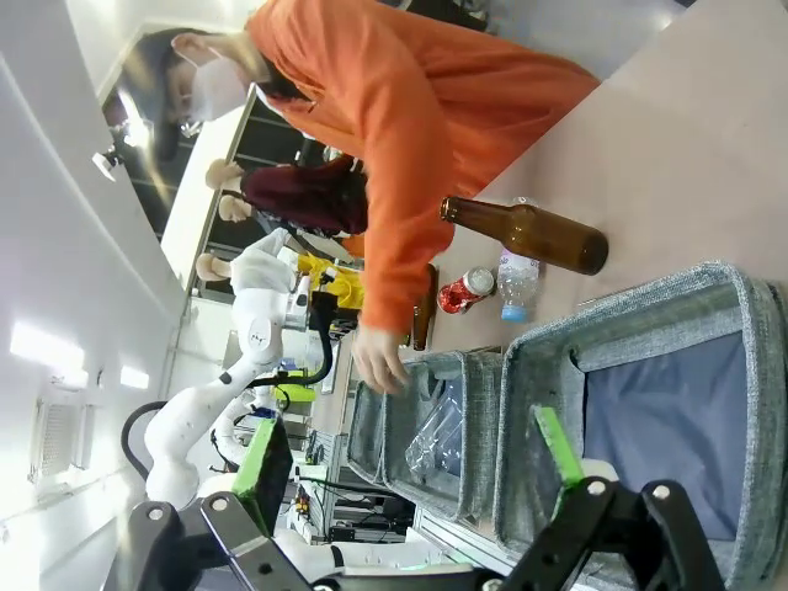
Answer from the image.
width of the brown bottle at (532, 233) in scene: 5 cm
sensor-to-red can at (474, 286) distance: 69 cm
